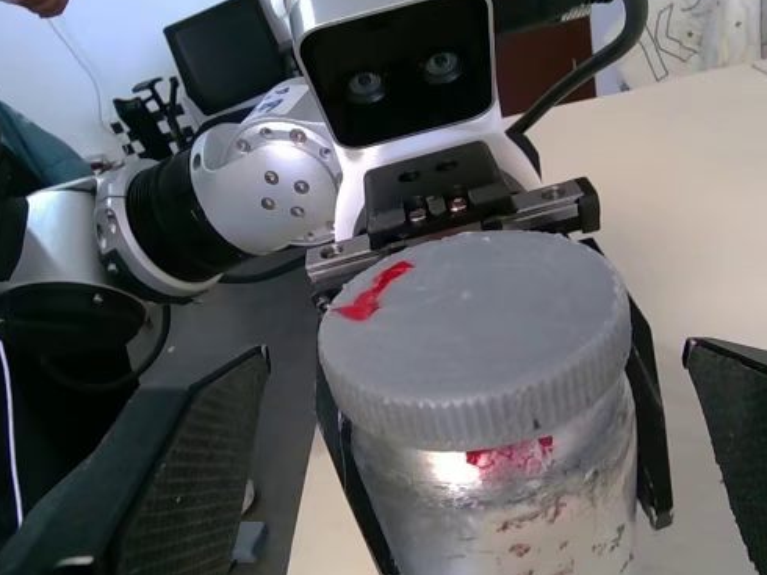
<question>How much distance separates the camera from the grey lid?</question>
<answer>8.2 cm.</answer>
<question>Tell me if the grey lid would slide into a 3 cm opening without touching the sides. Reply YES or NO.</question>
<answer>NO.</answer>
